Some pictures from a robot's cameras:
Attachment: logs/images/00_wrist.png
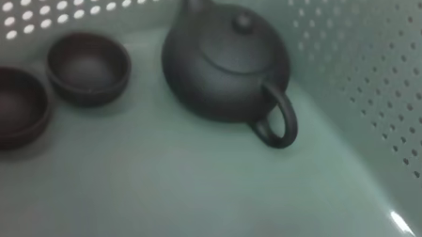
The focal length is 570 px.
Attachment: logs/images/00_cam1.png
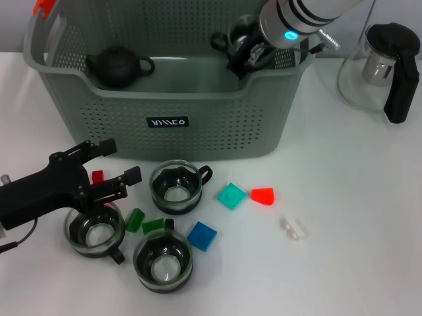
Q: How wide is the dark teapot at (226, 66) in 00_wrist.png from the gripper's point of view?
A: 8 centimeters
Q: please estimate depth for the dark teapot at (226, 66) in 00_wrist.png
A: 33 centimeters
